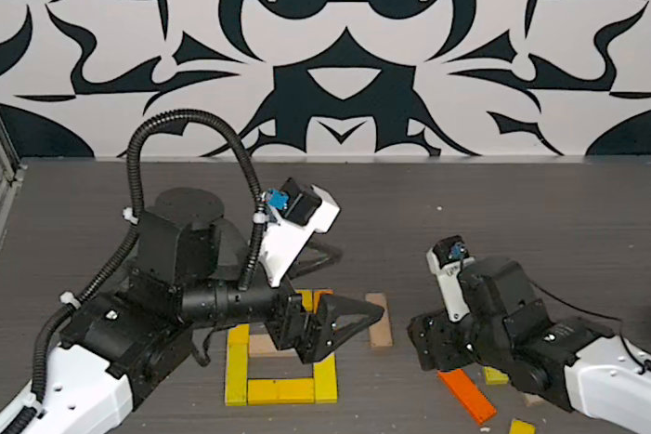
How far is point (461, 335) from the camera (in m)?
0.79
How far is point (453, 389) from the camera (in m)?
0.96
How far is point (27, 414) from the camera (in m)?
0.47
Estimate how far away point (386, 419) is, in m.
0.94
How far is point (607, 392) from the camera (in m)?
0.59
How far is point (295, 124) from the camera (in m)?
1.22
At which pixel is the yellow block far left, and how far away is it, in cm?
(236, 379), 96.1 cm
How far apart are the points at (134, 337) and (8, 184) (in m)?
0.83
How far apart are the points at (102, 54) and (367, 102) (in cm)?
43.3
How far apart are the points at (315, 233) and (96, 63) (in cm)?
67.2
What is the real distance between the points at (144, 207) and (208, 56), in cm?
61.7
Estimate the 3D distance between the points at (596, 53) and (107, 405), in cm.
95.2
